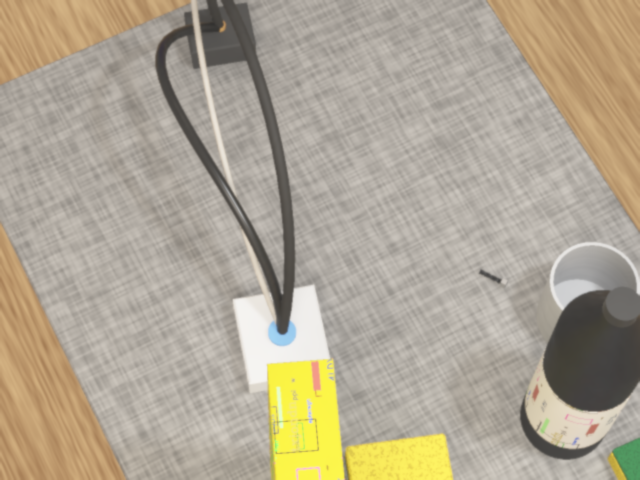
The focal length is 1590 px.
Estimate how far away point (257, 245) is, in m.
1.53
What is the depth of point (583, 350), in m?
1.35
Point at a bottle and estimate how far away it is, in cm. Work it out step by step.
Pixel: (584, 374)
Endpoints: (543, 352), (632, 391)
Apparent span = √((632 − 543)² + (391 − 352)²) = 97 px
Real span ≈ 8.6 cm
Depth = focal length × real span / apparent span = 1590 × 8.6 / 97 = 141.0 cm
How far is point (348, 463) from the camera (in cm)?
153.8
